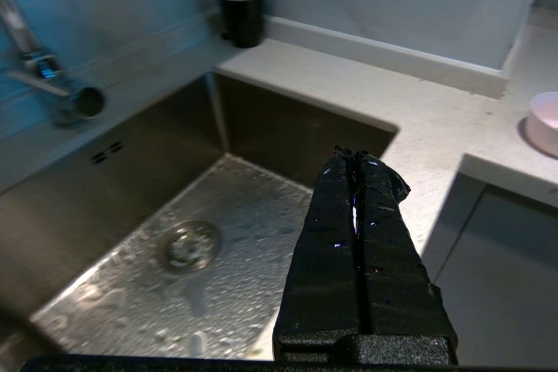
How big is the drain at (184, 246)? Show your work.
Physical span ≈ 11.0 cm
Endpoints: (158, 249), (220, 243)
Span in the image = √((220 - 158)² + (249 - 243)²) = 62 px
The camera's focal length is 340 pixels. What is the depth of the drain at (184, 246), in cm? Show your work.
Distance from the camera = focal length × physical span / span in the image = 340 × 11.0 / 62 = 60.3 cm
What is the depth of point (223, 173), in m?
0.740
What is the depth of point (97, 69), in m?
0.569
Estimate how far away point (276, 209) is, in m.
0.672
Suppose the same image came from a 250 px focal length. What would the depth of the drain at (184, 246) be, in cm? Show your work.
Distance from the camera = focal length × physical span / span in the image = 250 × 11.0 / 62 = 44.4 cm
